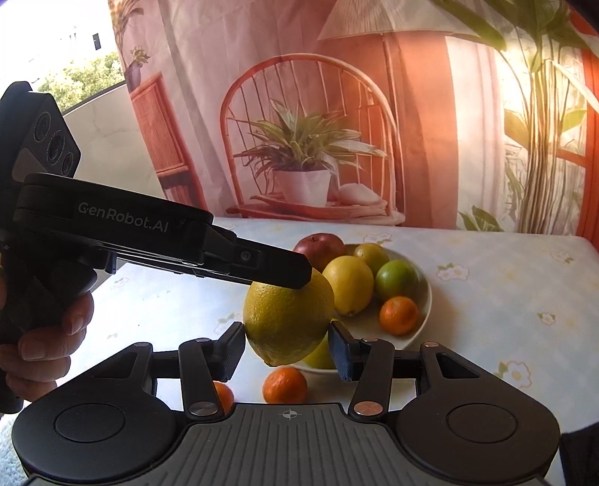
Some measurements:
Give the pixel coordinates of the flowered tablecloth.
(505, 285)

Give the pixel coordinates of a plate.
(425, 298)

Looking from the camera, how much further away is point (303, 158) than point (418, 113)? In millimetres, please.
162 millimeters

What depth does the camera see the printed backdrop seen at (307, 123) at? In millimetres, please.
512 millimeters

